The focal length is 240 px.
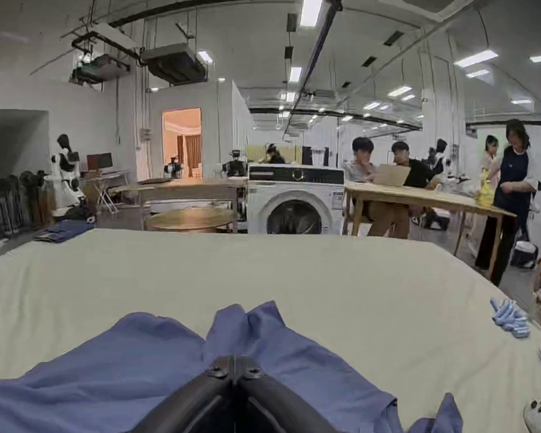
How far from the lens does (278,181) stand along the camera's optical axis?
55.47 inches

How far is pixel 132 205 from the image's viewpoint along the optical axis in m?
4.717

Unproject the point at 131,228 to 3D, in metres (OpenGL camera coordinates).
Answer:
(-1.970, -0.122, -3.024)

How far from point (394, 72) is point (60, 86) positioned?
874.6 centimetres

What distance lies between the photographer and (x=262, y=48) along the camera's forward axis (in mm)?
6166

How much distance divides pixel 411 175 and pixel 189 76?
5368 millimetres

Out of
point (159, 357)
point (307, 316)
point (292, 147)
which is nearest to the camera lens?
point (159, 357)

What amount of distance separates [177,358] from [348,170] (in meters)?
2.392

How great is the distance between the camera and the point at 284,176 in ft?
4.605

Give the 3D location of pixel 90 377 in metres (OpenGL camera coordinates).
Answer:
(-0.258, -0.229, -0.224)

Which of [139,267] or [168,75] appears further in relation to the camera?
[168,75]

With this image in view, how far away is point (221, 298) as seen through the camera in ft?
1.657

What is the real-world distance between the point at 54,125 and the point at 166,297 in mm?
5289

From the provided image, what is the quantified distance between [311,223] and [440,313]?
1087 millimetres

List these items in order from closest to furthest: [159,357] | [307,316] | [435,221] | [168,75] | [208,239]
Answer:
[159,357], [307,316], [208,239], [435,221], [168,75]

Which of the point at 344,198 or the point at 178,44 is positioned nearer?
the point at 344,198

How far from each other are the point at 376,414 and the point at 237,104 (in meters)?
7.050

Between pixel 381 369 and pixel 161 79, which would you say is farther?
pixel 161 79

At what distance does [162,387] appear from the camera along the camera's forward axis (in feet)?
0.793

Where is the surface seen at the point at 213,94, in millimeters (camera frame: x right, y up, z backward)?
(-1358, 3244, -5730)

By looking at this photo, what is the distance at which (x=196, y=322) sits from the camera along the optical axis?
16.22 inches

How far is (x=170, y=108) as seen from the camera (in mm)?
5713

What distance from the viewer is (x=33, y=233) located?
2681mm
